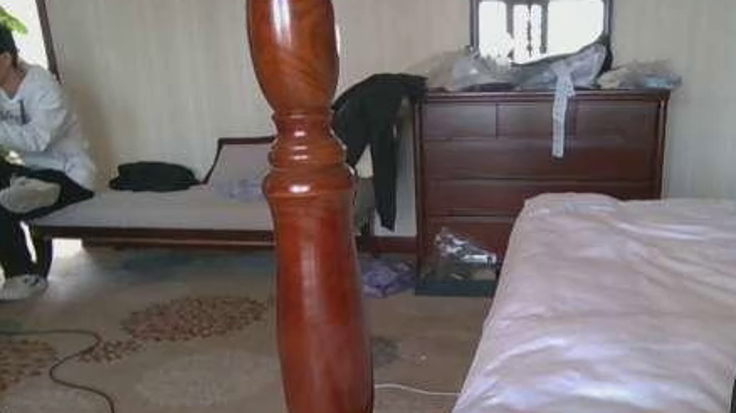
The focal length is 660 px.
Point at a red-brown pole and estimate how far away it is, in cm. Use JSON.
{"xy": [326, 366], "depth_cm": 67.0}
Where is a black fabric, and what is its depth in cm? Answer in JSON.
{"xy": [140, 177], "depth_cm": 362.4}
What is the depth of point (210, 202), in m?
3.246
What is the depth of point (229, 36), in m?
3.575
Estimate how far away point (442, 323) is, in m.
2.676
